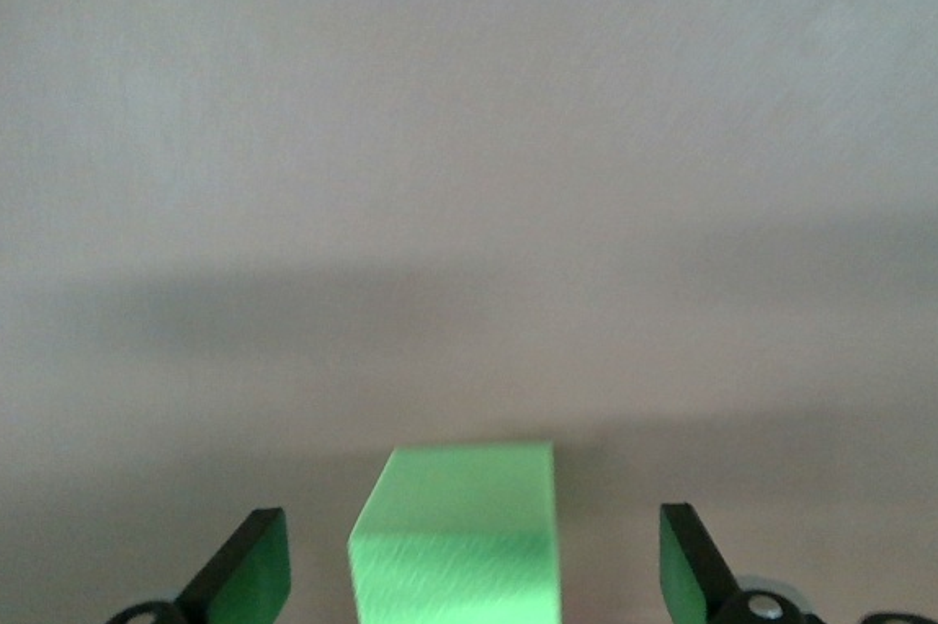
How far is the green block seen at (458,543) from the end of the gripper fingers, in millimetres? 13 millimetres.
